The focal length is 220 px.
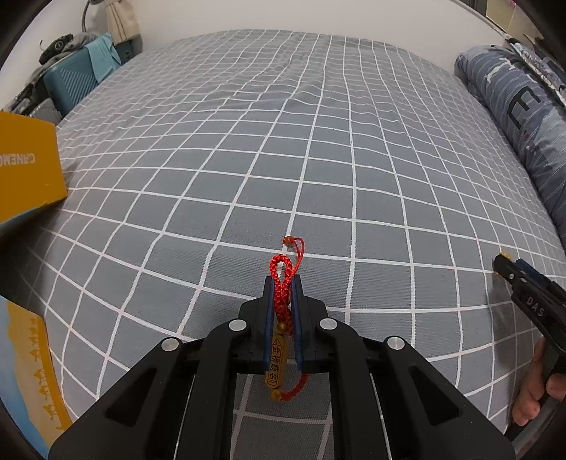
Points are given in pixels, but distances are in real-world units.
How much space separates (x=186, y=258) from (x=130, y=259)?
0.05 metres

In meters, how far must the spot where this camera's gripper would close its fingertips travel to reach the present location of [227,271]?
0.04

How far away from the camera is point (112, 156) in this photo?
226 millimetres

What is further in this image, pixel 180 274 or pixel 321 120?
pixel 321 120

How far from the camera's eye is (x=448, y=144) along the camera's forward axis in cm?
27.3

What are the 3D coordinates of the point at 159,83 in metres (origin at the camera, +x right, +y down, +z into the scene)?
(-0.314, -0.382, 0.395)

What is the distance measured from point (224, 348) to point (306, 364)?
0.03 meters

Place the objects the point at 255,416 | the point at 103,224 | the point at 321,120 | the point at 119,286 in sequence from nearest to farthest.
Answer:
the point at 255,416, the point at 119,286, the point at 103,224, the point at 321,120

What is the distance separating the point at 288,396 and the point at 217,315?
65 mm

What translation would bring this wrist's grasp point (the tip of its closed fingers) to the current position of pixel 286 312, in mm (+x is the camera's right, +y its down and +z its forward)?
(3, 6, -26)

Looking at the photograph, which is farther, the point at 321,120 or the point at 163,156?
the point at 321,120

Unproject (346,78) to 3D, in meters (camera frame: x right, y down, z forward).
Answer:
(0.149, -0.352, 0.389)

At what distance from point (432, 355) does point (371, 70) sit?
0.62 meters

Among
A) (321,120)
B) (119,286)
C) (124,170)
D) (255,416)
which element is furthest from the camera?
(321,120)

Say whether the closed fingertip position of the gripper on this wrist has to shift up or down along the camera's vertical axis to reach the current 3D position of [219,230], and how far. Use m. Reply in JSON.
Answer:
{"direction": "up", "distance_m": 0.036}

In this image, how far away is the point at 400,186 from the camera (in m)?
0.20

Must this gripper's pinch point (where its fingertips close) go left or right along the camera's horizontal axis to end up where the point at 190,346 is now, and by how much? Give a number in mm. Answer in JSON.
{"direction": "left", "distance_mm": 33}

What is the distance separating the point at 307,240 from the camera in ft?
0.52

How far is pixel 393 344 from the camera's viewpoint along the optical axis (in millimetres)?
60

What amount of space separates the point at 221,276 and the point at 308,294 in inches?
2.29

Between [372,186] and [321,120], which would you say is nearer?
[372,186]

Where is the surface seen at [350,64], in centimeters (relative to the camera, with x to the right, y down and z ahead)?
(18.6, -45.5, 43.7)

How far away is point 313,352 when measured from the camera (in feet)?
0.21

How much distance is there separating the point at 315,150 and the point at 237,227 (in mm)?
125

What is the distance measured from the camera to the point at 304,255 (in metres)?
0.15

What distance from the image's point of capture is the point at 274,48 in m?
0.48

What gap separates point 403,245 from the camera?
0.16 metres
